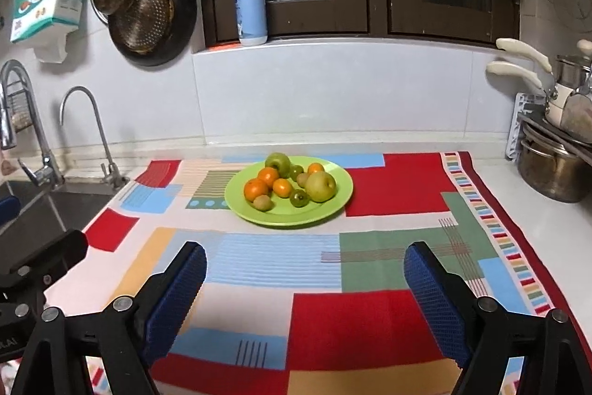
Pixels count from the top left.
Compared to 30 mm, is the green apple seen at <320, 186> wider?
Yes
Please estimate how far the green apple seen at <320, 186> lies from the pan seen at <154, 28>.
441 mm
